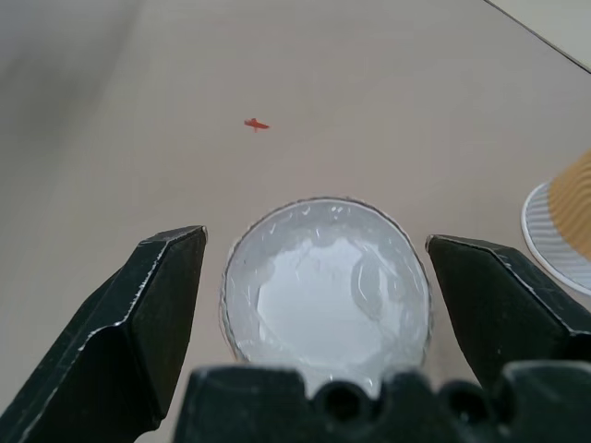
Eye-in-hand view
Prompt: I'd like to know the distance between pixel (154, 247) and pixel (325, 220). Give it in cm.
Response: My estimate is 5.0 cm.

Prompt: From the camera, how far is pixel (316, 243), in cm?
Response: Looks like 10.5 cm.

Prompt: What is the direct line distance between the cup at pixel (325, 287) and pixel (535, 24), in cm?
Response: 32.2 cm or so.

